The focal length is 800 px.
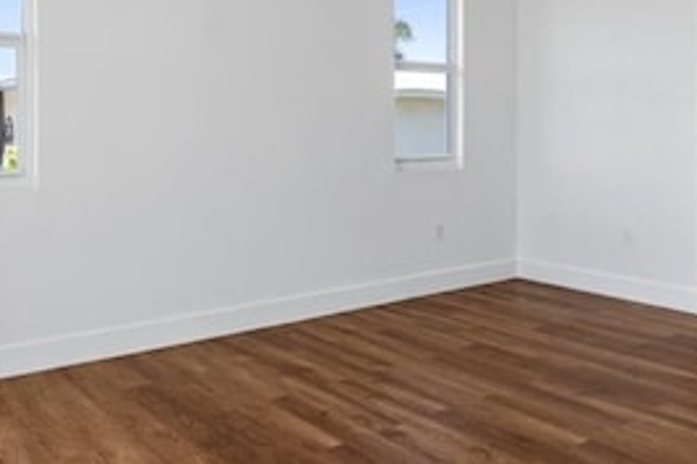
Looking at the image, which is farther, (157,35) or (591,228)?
(591,228)

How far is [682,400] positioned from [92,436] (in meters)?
2.52

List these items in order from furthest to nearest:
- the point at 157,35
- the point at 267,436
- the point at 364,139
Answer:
the point at 364,139, the point at 157,35, the point at 267,436

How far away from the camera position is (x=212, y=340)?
15.9 ft

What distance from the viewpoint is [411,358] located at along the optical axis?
14.4 feet

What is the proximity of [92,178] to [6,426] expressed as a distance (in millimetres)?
1316

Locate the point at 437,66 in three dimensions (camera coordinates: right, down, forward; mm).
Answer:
(672, -1245, 5826)

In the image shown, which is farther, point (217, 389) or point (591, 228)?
point (591, 228)

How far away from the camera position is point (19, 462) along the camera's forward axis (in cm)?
328

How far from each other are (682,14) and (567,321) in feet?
7.12

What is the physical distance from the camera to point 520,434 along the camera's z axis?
3.33 meters

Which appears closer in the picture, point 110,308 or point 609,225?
point 110,308

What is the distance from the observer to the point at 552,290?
5.94 m

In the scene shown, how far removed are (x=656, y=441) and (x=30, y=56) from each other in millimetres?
3449

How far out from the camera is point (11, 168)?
4.25 meters

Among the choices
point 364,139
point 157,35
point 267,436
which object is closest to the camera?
point 267,436

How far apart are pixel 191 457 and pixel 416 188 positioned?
9.63 feet

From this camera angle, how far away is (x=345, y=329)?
16.4 ft

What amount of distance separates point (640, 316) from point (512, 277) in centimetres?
141

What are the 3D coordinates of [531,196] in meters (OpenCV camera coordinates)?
(1.47, -0.29, 6.26)

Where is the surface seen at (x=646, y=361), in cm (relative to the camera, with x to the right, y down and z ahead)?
(158, 67, 421)

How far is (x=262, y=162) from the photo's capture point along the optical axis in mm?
4979

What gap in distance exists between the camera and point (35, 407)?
386 cm
